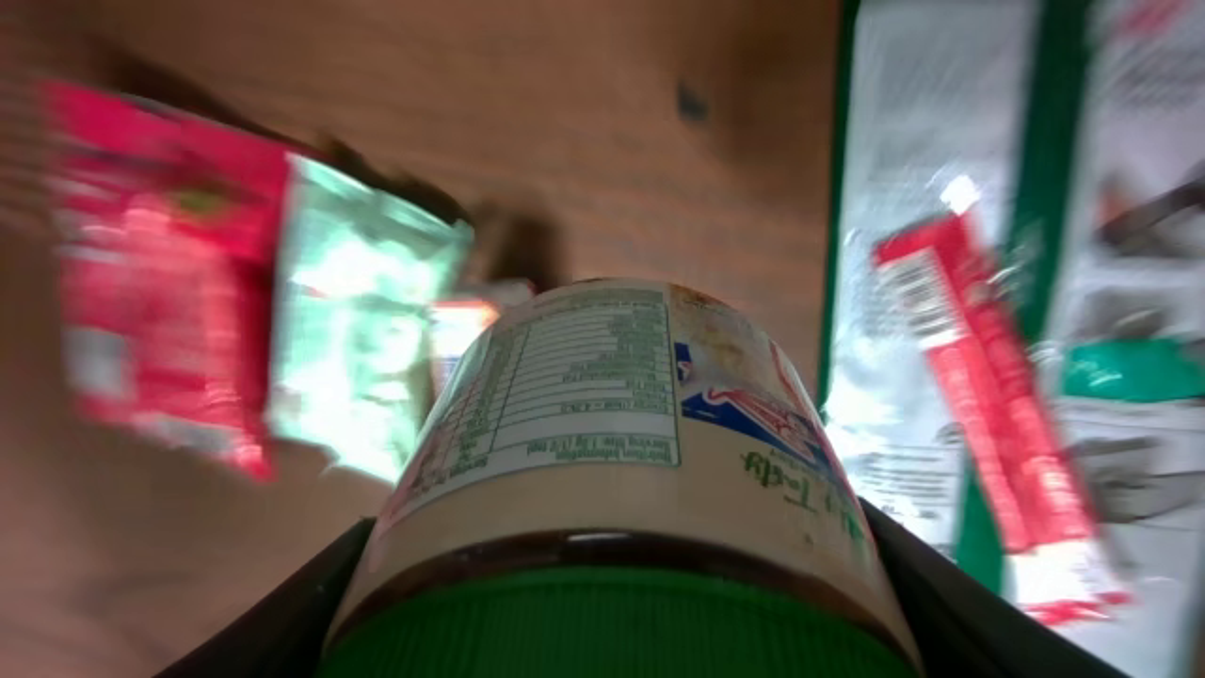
**The green-lidded jar: which way does the barcode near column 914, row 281 have to move to get there, right or left?**
left

**Along the horizontal axis of the image, is the barcode left or right of the green lid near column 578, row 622?**
right

**To get the green-lidded jar to the barcode, which way does it have to go in the frame: down or up?**
up

**Answer farther or closer: relative to the camera, which way must the green lid move to reach the barcode?**
farther

**in the photo, does the barcode have to go down or up to get to the green lid?**
down

**Does moving the barcode to where the green-lidded jar is mean moving it farther from the camera or closer to the camera?**
closer

